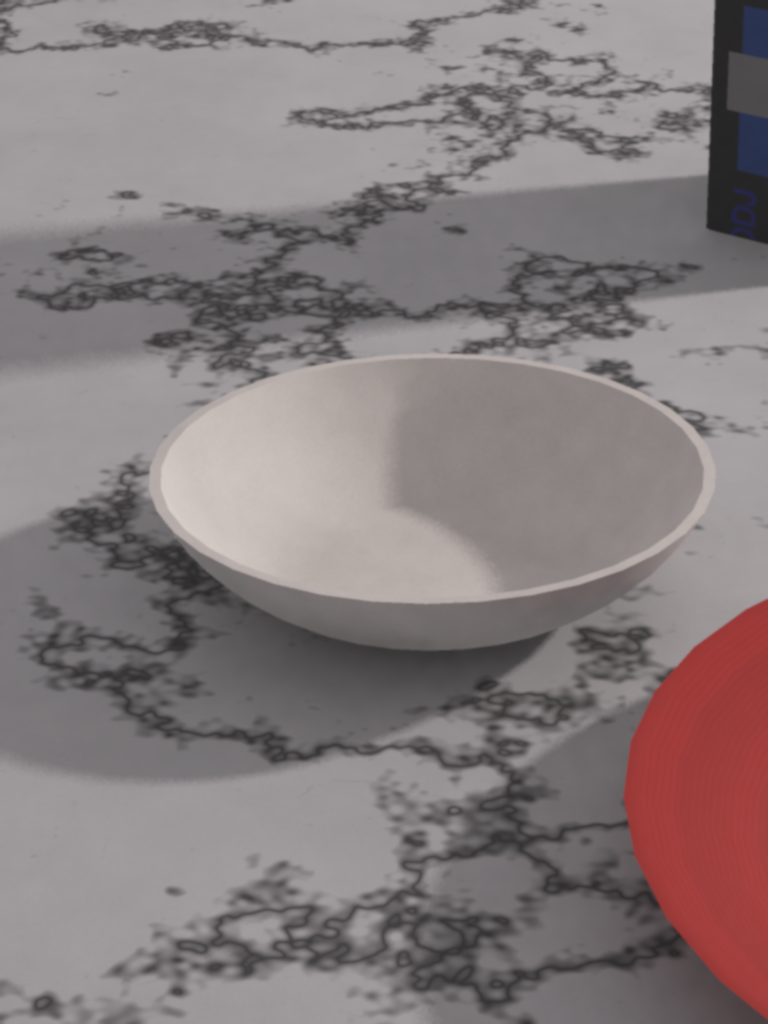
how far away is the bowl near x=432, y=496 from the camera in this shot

31 inches

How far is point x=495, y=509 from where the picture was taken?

31 inches

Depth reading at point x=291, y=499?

31 inches

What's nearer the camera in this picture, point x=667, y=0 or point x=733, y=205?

Point x=733, y=205

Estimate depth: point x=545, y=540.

30 inches

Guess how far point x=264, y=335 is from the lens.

36 inches

